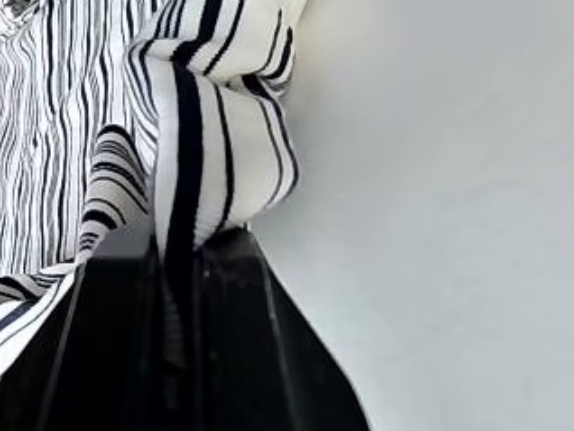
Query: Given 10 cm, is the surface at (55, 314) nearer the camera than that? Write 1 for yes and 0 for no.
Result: 1
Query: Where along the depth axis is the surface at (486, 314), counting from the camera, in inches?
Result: 3.9 in
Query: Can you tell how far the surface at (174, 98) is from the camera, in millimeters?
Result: 86 mm
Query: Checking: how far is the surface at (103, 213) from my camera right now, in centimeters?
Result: 12.3 cm
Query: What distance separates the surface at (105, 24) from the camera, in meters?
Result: 0.223 m
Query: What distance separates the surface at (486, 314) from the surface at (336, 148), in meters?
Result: 0.049 m
